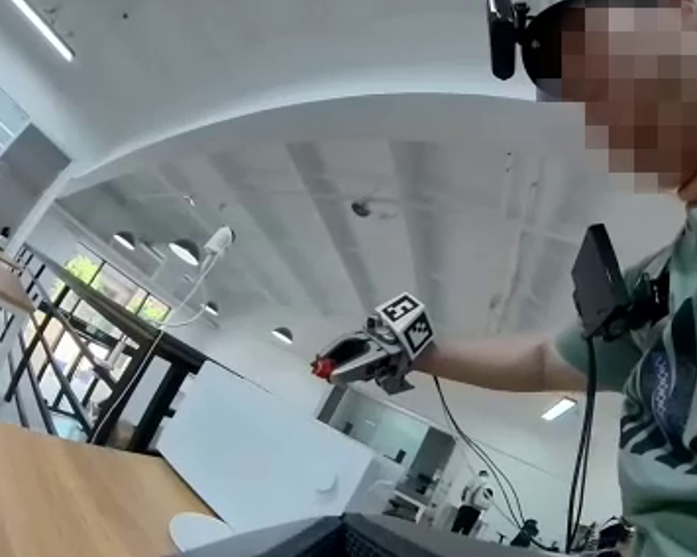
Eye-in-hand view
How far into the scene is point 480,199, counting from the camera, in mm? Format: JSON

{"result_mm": 2998}

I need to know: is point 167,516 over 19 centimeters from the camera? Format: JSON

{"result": true}

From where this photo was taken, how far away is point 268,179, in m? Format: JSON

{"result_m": 4.472}

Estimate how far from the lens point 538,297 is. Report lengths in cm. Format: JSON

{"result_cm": 332.0}

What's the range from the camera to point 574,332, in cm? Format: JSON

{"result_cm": 45.8}

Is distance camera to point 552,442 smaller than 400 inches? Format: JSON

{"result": true}

